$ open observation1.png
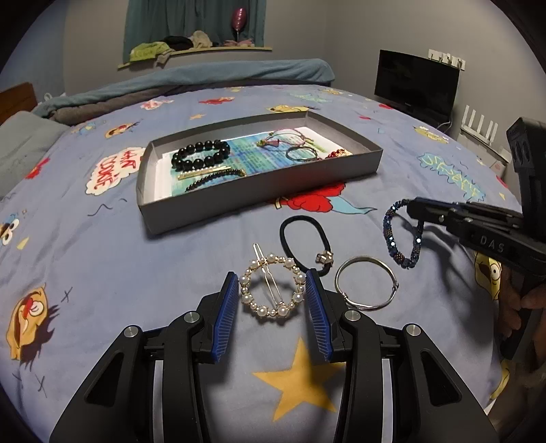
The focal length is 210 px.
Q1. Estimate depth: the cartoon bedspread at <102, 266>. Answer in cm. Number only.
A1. 14.3

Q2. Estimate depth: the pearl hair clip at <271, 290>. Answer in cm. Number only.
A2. 13.6

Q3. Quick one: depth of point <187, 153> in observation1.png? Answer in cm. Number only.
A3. 29.3

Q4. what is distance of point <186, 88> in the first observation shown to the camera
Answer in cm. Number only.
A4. 83.7

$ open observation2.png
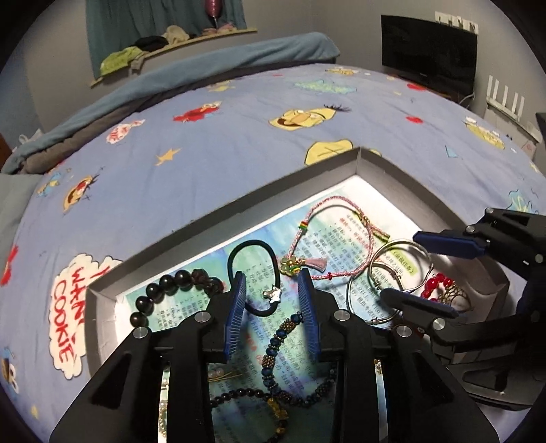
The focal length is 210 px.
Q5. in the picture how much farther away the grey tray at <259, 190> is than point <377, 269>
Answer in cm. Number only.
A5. 2.3

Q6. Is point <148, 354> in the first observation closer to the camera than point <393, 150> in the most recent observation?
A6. yes

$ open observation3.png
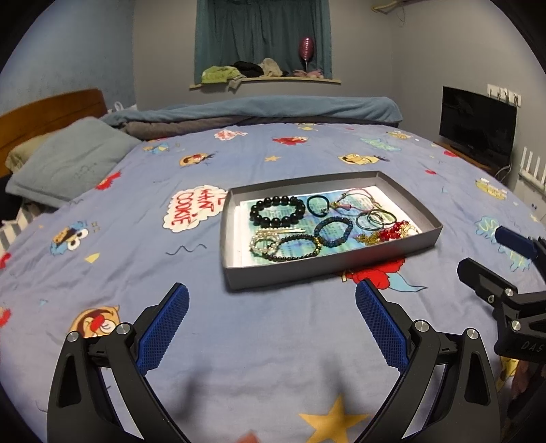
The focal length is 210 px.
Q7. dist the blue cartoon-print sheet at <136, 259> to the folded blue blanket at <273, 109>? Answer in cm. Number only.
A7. 103.5

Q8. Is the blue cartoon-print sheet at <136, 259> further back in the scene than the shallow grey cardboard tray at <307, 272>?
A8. yes

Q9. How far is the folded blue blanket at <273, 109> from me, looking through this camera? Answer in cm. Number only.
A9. 101.5

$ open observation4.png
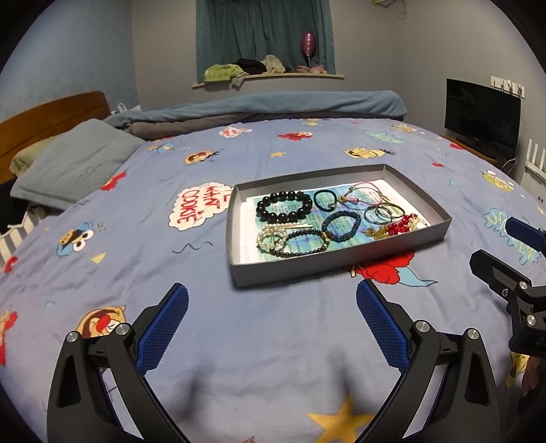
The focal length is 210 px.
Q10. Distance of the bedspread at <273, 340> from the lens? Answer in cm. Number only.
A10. 16.4

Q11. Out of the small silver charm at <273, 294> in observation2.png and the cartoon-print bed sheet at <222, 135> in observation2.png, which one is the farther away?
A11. cartoon-print bed sheet

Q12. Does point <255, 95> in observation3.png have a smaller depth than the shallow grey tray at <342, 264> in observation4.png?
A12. no

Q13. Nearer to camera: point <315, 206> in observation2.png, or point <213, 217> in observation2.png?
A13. point <213, 217> in observation2.png

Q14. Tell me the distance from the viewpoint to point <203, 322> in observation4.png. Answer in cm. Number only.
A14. 18.5

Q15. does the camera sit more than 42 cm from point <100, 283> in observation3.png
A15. no

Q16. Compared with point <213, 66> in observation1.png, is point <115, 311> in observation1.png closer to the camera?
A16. yes

